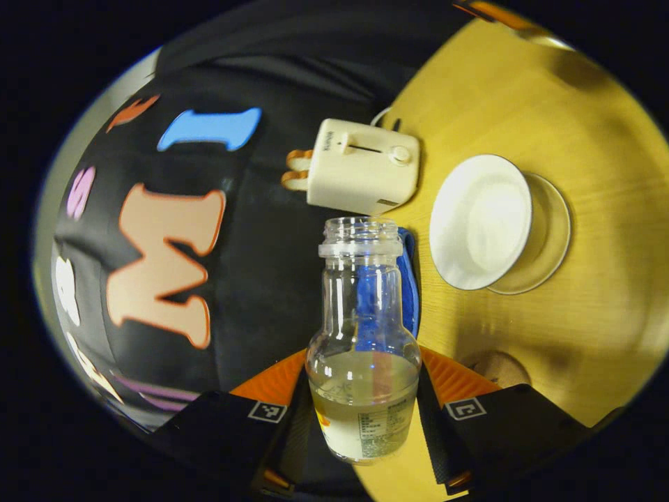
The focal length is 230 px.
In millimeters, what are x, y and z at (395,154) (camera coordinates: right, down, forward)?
(80, -153, 274)

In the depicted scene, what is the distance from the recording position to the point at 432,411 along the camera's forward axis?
6.2cm

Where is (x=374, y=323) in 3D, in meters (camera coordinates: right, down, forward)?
(0.017, 0.037, 0.094)

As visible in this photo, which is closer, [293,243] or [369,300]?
[369,300]

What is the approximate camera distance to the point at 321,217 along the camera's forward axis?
1.586ft

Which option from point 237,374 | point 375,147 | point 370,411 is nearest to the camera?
point 370,411

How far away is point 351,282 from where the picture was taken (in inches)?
3.72

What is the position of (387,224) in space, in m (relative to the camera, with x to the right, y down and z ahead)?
(0.024, -0.014, 0.098)

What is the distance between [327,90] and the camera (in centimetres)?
41.0

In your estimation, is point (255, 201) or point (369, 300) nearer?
point (369, 300)

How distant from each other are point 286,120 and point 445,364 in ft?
1.872

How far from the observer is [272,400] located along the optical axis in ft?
0.240

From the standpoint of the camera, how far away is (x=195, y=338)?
16.20 inches

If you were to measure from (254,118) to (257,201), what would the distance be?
9.53 inches

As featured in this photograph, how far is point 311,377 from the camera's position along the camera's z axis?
0.096m

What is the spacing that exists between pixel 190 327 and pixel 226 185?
1.214 ft

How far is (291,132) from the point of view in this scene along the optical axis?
0.455 metres

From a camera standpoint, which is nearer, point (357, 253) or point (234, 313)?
point (357, 253)

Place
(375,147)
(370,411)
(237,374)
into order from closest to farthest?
1. (370,411)
2. (375,147)
3. (237,374)

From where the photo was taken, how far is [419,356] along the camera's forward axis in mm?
99

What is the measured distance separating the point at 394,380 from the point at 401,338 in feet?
0.078

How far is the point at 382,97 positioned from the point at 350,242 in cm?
55.7

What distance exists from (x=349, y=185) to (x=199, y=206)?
35.1cm
